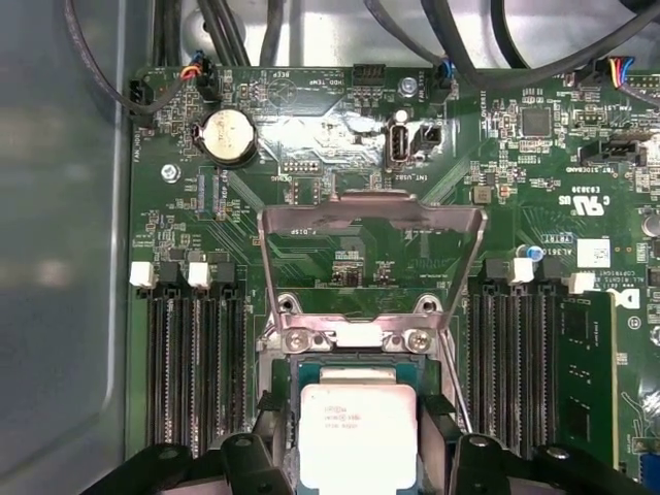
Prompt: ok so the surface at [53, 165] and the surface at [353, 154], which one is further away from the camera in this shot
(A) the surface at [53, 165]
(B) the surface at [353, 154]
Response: (B)

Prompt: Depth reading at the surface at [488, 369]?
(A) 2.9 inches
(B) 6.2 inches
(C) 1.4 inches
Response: (B)

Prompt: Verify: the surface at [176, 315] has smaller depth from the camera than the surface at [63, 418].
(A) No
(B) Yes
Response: (A)

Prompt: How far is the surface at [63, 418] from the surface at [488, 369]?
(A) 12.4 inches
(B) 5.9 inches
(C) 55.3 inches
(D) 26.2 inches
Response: (B)

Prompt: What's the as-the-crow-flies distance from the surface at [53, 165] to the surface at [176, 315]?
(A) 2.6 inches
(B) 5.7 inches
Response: (A)

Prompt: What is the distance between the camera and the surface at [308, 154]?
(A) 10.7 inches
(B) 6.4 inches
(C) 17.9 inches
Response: (B)

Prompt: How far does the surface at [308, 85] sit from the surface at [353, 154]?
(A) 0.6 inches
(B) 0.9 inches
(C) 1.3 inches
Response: (C)

